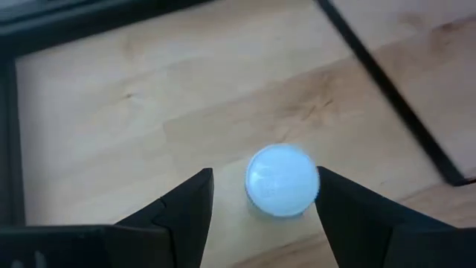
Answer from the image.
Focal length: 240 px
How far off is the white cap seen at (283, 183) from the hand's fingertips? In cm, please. 2.9
